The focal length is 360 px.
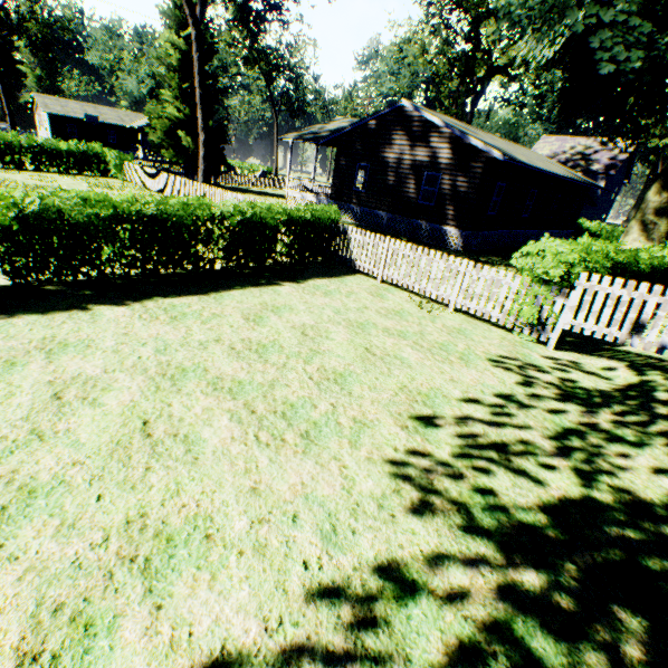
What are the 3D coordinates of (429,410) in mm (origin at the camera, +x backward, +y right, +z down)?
(-5310, 1406, 1137)

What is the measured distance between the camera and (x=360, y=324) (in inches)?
313

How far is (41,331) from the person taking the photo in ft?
18.6

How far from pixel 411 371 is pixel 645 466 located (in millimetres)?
3345

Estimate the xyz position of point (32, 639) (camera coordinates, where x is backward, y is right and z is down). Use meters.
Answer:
(-2.24, -1.96, 1.99)

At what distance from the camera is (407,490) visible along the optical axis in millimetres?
3858

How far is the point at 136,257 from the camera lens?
7862mm

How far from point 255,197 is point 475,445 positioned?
2936 cm

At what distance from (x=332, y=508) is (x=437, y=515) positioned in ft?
3.54

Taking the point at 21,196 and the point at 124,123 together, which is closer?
the point at 21,196

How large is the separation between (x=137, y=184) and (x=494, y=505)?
30.0m

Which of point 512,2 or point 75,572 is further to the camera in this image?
point 512,2

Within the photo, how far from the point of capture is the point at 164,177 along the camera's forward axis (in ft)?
69.4

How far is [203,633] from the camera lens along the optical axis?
2.42 m

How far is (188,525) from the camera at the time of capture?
3.11m

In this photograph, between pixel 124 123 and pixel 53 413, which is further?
pixel 124 123

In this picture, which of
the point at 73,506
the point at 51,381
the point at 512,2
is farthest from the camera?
the point at 512,2

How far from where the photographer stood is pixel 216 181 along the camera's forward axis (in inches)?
1379

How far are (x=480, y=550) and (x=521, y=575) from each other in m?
0.35

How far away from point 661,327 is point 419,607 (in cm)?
1029

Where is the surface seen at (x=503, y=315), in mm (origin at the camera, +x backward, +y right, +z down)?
(-8751, 4075, -436)

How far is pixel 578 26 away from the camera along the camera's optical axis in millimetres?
15811

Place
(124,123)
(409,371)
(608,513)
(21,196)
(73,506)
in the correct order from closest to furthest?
(73,506) < (608,513) < (409,371) < (21,196) < (124,123)
